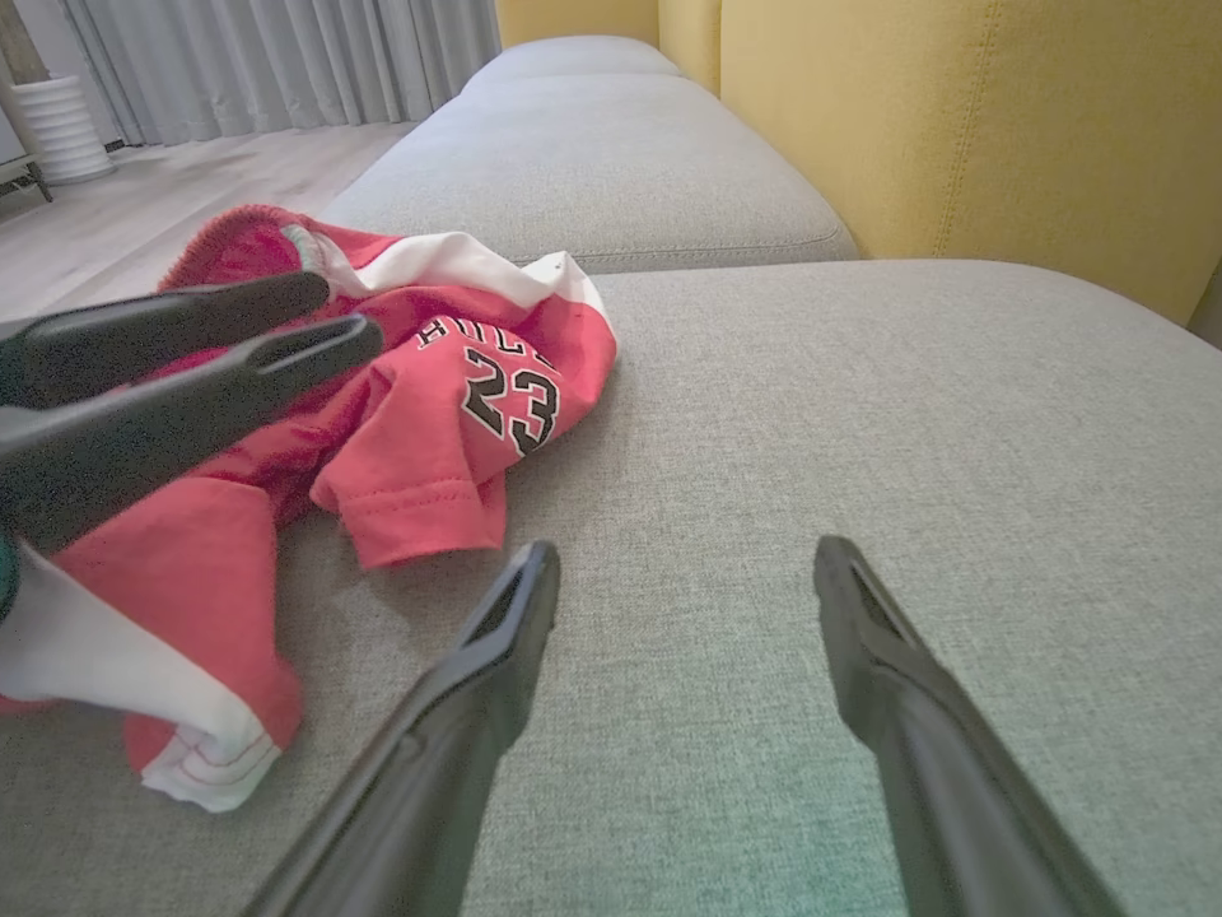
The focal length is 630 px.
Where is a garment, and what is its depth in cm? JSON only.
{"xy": [135, 632], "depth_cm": 12.9}
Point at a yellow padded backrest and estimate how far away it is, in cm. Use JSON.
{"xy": [1035, 131], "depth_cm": 47.6}
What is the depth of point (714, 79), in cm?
140.2
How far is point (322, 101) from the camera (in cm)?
298.9
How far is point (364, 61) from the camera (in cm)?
292.2
